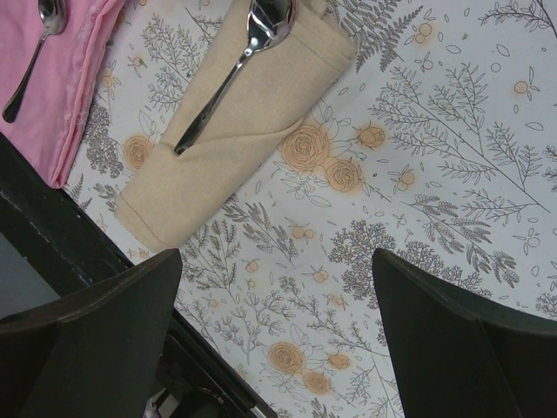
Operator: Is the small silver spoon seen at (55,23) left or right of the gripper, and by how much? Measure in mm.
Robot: From here, 214 millimeters left.
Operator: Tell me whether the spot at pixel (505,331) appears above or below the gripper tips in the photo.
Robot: In the photo, the spot at pixel (505,331) is below the gripper tips.
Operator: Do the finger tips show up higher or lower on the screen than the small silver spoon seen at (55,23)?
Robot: The finger tips are lower in the camera image.
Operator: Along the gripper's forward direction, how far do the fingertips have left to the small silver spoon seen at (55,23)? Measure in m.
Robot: 0.265 meters.
